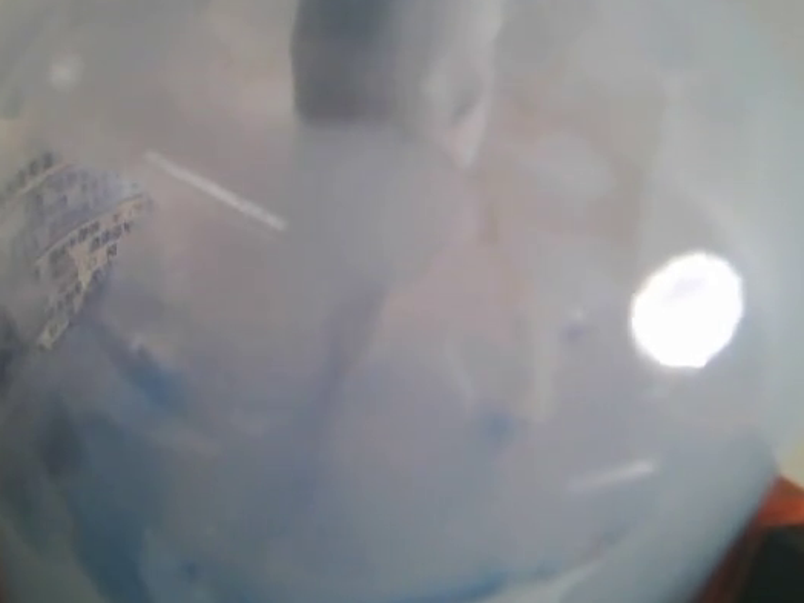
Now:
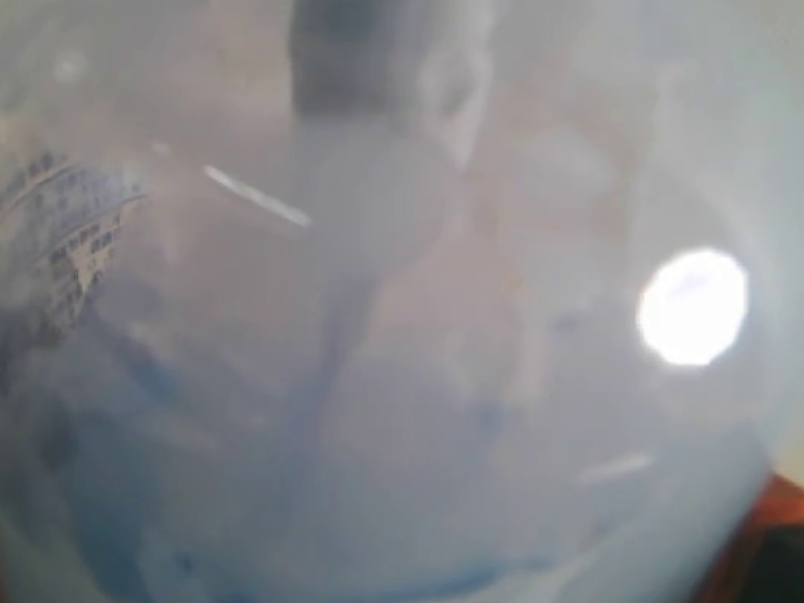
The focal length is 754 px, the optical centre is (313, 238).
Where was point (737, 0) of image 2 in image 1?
out of view
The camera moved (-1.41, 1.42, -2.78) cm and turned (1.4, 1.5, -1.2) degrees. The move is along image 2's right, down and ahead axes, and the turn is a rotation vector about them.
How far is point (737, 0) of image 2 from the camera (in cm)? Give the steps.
Same point in image 1: out of view, so can't triangulate
Depth ≈ 39.9 cm
